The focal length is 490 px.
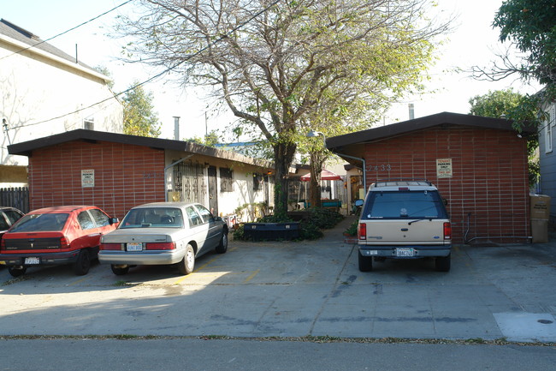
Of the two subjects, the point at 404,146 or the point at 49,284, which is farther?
the point at 404,146

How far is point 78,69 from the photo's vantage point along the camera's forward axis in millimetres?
22641

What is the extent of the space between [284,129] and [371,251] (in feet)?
22.4

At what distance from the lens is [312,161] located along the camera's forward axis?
23.7m

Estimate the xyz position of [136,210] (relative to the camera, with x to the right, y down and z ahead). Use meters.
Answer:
(-3.20, 0.56, 10.98)

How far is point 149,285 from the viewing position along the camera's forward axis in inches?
390

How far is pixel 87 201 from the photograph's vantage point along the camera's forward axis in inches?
598

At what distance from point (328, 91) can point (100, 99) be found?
1353 centimetres

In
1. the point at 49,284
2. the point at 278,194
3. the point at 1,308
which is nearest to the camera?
the point at 1,308

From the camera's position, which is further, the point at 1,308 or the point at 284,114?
the point at 284,114

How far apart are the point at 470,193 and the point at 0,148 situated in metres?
16.4

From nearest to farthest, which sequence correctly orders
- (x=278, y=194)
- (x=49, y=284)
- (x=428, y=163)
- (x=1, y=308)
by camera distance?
(x=1, y=308) < (x=49, y=284) < (x=428, y=163) < (x=278, y=194)

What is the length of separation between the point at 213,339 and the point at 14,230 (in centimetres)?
672

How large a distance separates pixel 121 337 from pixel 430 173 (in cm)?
985

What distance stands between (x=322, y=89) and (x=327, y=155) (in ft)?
25.8

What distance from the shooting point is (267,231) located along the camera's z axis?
50.4 feet

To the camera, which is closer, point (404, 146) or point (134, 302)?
point (134, 302)

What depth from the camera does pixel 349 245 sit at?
14.0 metres

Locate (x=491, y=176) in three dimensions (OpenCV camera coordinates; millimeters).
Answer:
(5905, -237, 13445)

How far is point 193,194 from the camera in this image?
17.2 meters

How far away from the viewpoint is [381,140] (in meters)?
13.8

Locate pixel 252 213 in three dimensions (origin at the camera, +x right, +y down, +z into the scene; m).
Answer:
(-1.31, 1.46, 25.16)

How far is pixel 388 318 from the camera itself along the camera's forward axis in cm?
702
